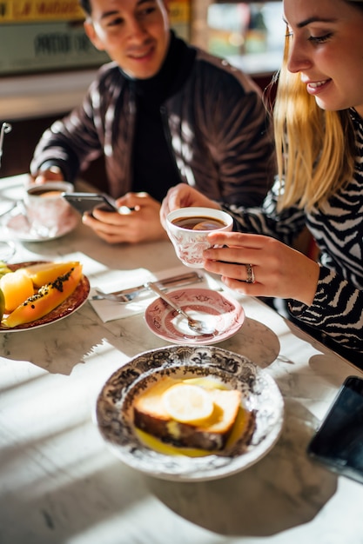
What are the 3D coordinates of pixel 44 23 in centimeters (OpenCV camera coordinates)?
(-77, -141, 295)

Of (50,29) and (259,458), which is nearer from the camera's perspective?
(259,458)

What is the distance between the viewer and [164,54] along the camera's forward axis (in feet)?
6.59

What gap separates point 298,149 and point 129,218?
20.2 inches

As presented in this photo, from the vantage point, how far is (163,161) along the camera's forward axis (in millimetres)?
2250

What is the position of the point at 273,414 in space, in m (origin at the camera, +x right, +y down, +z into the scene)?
(0.15, 0.23, 0.84)

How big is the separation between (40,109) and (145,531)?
2.88 meters

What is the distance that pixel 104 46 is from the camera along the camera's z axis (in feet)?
6.57

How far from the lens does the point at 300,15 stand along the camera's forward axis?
3.63 feet

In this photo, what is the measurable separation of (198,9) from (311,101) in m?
2.31

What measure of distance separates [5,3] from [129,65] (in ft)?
4.13

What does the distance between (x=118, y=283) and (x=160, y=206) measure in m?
0.36

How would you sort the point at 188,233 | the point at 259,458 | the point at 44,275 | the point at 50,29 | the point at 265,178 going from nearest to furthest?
the point at 259,458, the point at 188,233, the point at 44,275, the point at 265,178, the point at 50,29

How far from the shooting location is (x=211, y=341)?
1.06 metres

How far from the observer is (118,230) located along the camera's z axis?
4.95 ft

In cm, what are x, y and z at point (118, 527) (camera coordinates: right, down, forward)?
(-9, 35, 71)

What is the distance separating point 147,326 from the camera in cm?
115

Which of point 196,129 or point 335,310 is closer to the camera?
point 335,310

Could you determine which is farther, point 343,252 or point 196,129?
point 196,129

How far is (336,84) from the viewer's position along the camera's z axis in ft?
3.83

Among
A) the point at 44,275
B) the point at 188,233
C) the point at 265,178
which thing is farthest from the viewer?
the point at 265,178

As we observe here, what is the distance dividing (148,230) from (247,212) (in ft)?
0.99

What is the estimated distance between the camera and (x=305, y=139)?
1.42 metres
